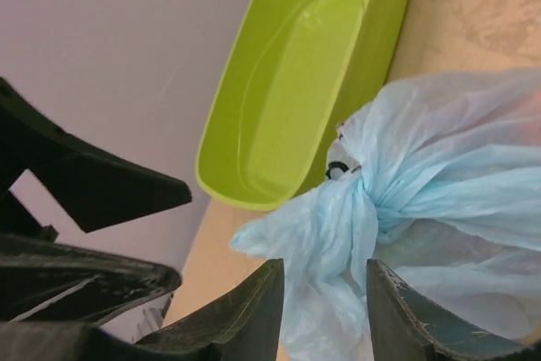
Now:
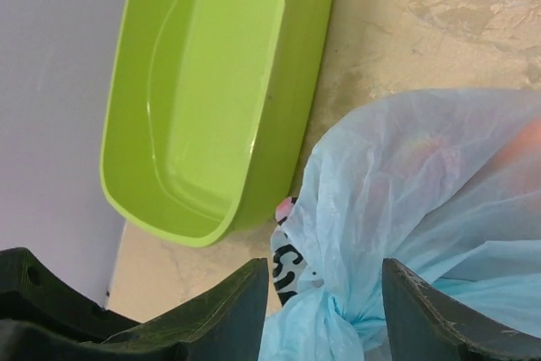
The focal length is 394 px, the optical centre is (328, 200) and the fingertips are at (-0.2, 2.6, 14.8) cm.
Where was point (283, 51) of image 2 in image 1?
[356, 58]
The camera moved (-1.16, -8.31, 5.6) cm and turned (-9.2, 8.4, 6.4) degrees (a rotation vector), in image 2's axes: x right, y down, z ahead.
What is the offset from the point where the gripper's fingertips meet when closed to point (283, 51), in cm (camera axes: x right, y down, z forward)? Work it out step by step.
In image 1: (356, 58)
Lens distortion: small
Without the rotation = (356, 58) rotated by (9.2, -8.4, -6.4) degrees = (277, -18)
Parallax in y = -18 - 51 = -69 px
Pixels from centre = -18 - 200 = -218 px
Depth = (focal length * move down - pixels from centre * move ahead) / parallax = (394 * (-8.31) - (-218) * 5.6) / (-69) = (-3274.14 - (-1220.8)) / (-69) = -2053.34 / (-69) = 29.8 cm
Right of the camera = (x - centre x) * depth / focal length = (283 - 328) * 29.8 / 394 = -3.4 cm
Down from the camera = (y - centre y) * depth / focal length = (51 - 200) * 29.8 / 394 = -11.3 cm
Offset = (right, down, depth) - fingertips = (-3.4, -11.3, 29.8) - (-0.2, 2.6, 14.8) = (-3.2, -13.9, 15.0) cm
If I closed now, would that point be between the fingertips? no
